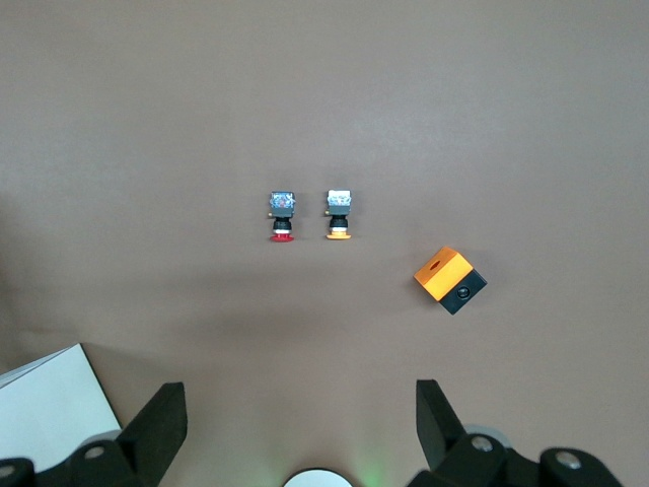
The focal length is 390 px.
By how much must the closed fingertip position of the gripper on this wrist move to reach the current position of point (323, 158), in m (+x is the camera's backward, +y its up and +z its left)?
(-0.465, 0.198, -0.006)

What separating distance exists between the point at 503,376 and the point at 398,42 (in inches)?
22.81

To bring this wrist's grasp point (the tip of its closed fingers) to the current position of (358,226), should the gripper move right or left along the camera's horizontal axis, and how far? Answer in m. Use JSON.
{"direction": "right", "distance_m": 0.062}

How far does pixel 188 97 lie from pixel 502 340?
0.654 m

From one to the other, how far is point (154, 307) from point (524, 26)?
746mm

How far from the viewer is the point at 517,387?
2.217 feet

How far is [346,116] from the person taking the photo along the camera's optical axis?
2.029 feet

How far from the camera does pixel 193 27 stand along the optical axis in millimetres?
603

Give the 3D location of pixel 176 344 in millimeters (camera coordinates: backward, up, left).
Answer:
(-676, -172, 259)

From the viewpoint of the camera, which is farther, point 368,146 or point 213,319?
point 213,319

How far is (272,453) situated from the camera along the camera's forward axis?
0.702m

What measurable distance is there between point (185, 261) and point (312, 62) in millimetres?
382

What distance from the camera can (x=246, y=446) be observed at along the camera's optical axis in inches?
27.62

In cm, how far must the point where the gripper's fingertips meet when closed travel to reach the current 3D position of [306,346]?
52.2

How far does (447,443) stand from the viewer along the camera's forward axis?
0.114 meters

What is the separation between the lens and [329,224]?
0.644 meters

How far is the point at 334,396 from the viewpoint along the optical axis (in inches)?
26.96

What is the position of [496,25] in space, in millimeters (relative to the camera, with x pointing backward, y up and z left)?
(-595, 335, -259)

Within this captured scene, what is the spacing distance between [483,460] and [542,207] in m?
0.628

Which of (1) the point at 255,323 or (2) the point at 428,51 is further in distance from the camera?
(1) the point at 255,323

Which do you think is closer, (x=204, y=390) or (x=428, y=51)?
(x=428, y=51)

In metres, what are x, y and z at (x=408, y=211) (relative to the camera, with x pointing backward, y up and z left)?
(-0.638, 0.054, -0.132)

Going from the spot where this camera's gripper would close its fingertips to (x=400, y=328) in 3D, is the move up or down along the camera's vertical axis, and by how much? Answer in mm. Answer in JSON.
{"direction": "down", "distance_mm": 81}

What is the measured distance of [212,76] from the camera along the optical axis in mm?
614

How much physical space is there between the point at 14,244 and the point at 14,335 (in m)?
0.162
